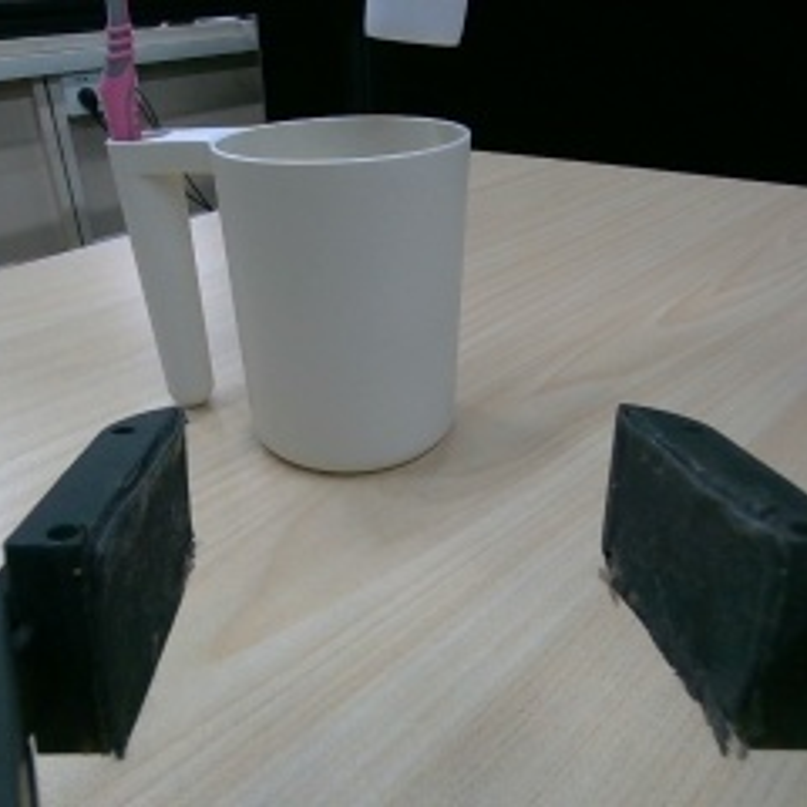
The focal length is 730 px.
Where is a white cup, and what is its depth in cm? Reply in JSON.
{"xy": [341, 189], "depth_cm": 18.3}
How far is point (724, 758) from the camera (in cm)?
14.2
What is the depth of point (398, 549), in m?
0.201
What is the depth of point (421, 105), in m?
1.469
